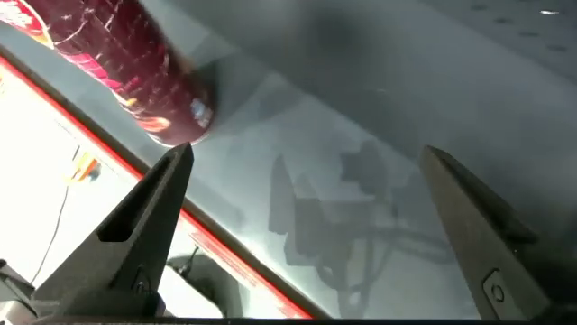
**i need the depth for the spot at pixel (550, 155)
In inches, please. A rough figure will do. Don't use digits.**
eleven inches

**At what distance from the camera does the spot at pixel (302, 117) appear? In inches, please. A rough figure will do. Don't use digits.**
eleven inches

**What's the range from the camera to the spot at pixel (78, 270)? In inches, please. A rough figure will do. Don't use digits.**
three inches

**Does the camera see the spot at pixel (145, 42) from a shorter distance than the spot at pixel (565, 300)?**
nope

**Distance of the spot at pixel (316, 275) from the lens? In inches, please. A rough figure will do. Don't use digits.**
nine inches

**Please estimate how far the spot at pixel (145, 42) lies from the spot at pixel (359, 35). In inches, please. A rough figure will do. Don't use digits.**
eight inches

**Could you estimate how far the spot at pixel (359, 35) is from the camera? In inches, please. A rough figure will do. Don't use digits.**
twelve inches

